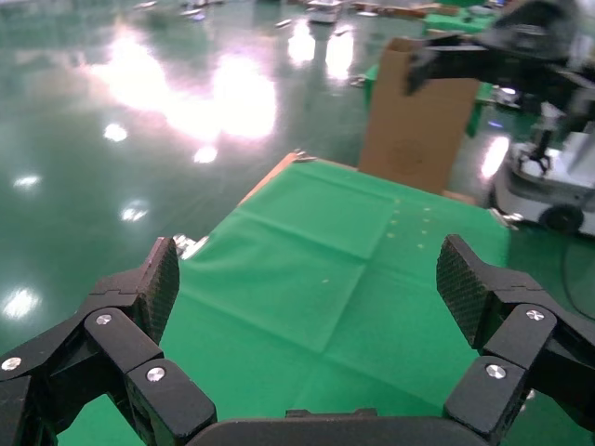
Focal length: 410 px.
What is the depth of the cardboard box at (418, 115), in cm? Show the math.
Actual size ≈ 39.2 cm
Endpoints: (372, 101), (464, 129)
Size in the image = sqrt((464 - 372)^2 + (129 - 101)^2) = 96 px
Distance from the camera = focal length * actual size / size in the image = 410 * 39.2 / 96 = 167.4 cm
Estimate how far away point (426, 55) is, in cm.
30.8
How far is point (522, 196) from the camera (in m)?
2.10
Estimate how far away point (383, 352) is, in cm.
68.1
